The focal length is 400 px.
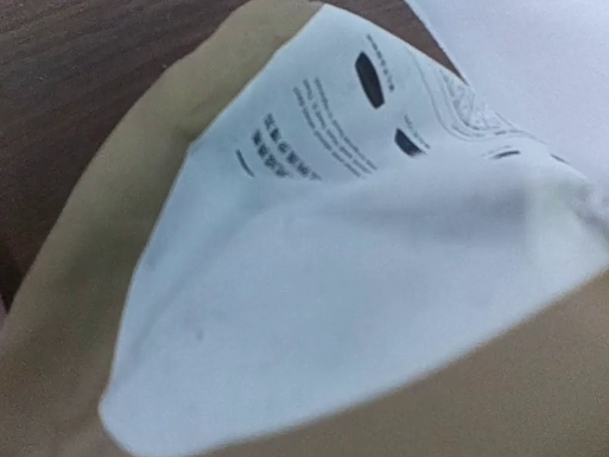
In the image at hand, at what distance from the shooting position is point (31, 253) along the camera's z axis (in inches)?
8.49

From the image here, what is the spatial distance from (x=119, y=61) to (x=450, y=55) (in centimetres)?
41.9

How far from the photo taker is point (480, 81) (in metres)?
0.499

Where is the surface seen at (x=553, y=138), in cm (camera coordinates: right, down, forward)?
(34.5, -12.8, 47.1)

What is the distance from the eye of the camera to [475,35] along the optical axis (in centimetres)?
47.5

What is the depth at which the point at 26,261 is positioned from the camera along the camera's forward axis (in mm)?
213

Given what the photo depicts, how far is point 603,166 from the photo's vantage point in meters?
0.435

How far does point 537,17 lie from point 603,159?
8.37 inches

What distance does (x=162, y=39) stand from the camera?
0.296m

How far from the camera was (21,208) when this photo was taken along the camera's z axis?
21.9 cm

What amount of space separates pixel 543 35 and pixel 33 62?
1.826ft

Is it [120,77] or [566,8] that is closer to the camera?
[120,77]

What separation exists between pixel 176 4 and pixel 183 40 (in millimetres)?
46

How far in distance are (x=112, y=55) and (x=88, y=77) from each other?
29 millimetres

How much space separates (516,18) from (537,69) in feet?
0.245

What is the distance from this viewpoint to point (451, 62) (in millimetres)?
477

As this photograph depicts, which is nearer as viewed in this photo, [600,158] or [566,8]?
[566,8]

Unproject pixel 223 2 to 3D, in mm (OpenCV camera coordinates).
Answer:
(-81, -213, 335)

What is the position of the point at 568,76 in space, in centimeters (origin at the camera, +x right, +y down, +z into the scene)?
(33.6, -20.0, 41.2)

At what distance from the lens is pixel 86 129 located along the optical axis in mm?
252

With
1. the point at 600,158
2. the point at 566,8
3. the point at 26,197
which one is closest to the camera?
the point at 26,197

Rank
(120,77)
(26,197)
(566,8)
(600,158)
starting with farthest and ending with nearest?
(600,158) > (566,8) > (120,77) > (26,197)
